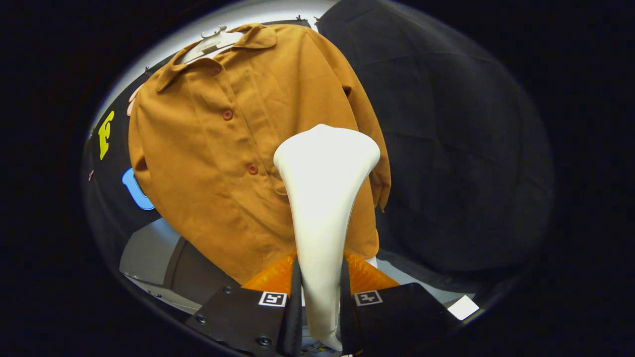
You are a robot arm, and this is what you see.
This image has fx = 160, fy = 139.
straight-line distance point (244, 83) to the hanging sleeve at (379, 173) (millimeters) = 347
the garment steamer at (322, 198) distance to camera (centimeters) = 12.0
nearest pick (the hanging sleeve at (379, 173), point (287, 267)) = point (287, 267)
